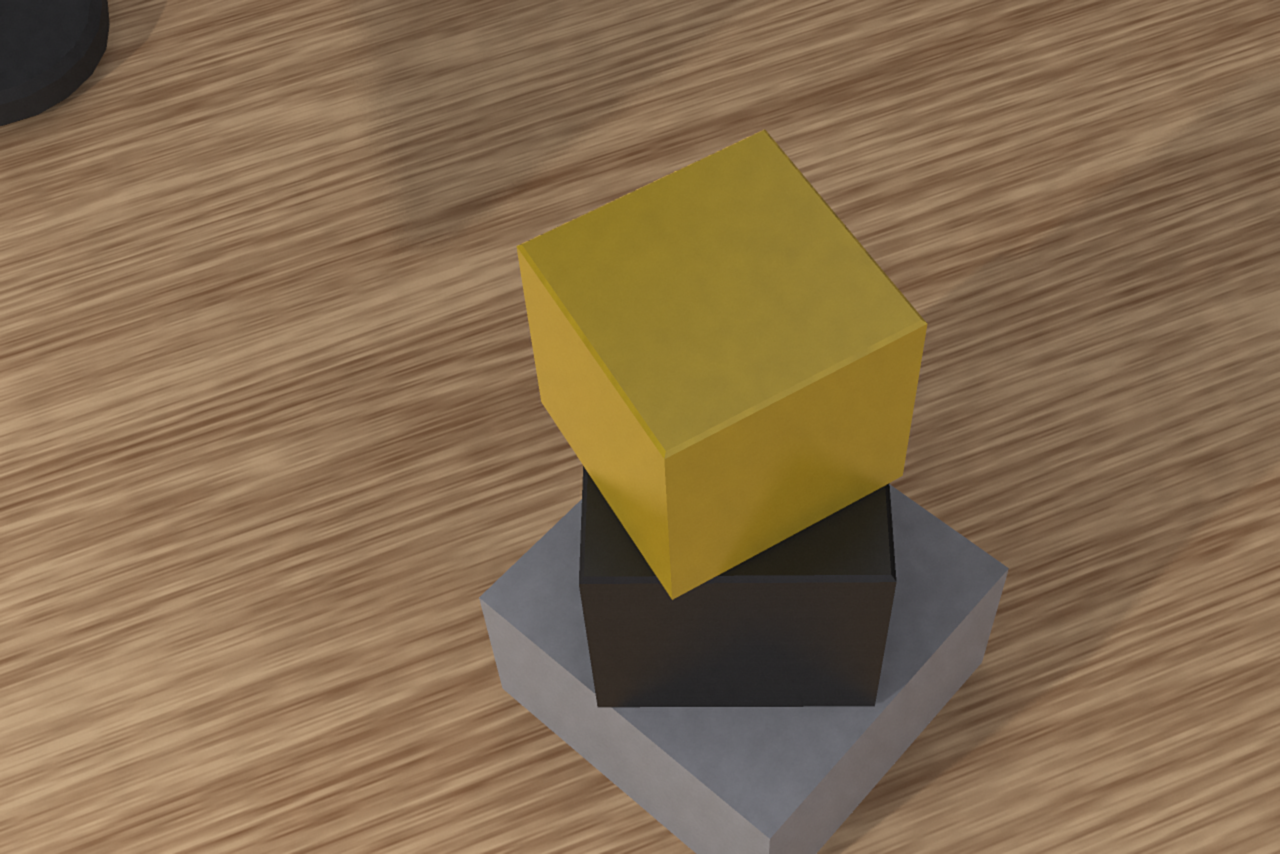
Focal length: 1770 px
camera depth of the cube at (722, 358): 214 millimeters
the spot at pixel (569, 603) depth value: 286 millimeters
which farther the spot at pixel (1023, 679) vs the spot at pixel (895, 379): the spot at pixel (1023, 679)
